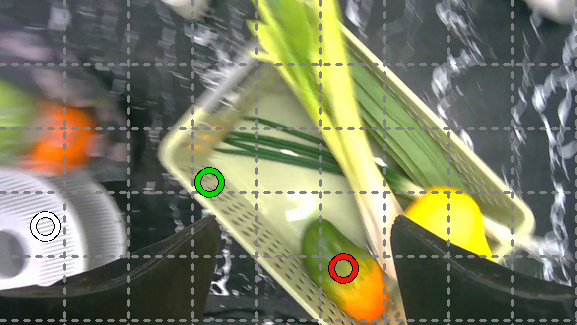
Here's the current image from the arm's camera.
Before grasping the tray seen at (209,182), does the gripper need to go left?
Yes

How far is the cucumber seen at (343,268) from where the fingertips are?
191 millimetres

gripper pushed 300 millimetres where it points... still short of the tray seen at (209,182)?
No

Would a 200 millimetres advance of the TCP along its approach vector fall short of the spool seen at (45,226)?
No

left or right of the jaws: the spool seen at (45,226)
Left

